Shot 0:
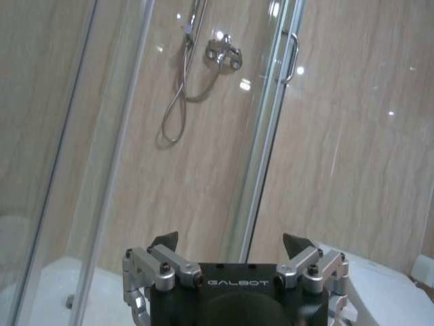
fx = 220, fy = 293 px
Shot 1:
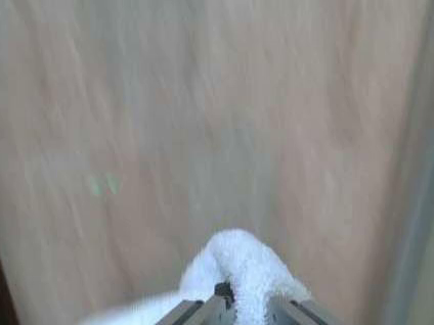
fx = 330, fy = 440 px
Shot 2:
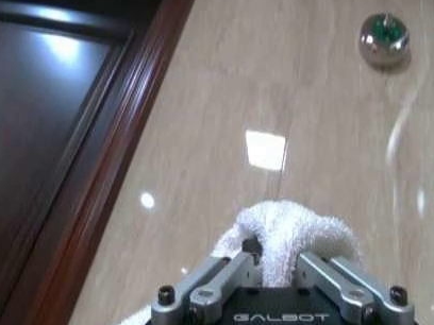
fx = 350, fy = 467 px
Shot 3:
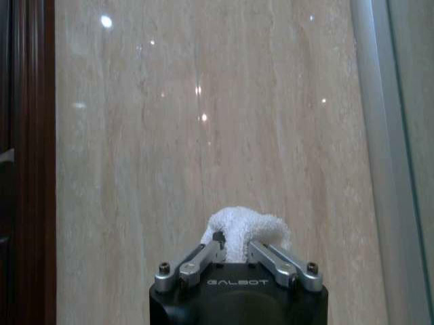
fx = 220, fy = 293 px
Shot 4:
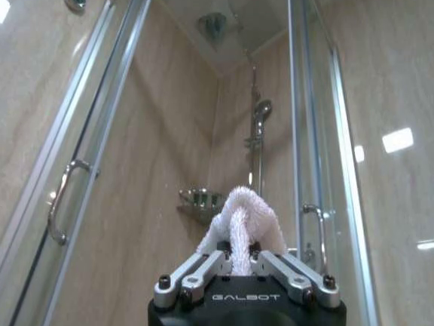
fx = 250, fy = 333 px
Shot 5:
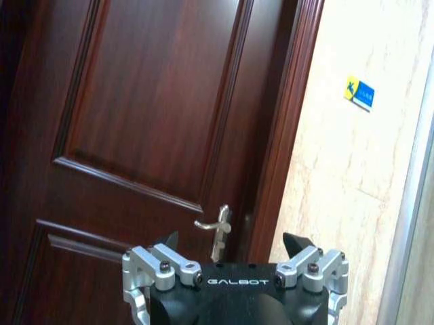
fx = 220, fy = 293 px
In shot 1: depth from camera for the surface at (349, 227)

about 20.0 inches

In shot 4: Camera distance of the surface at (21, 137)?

about 35.5 inches

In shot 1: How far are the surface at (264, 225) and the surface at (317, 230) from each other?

about 3.3 inches

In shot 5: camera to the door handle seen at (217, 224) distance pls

about 26.5 inches

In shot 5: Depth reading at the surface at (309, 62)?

about 26.3 inches

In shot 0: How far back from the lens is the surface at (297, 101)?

about 49.3 inches

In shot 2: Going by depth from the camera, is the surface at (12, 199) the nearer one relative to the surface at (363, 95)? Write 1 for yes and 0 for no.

0

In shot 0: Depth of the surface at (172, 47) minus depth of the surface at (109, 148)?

about 30.0 inches

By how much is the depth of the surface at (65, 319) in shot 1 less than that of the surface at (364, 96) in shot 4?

20.7 inches

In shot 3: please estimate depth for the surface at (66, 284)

about 12.3 inches

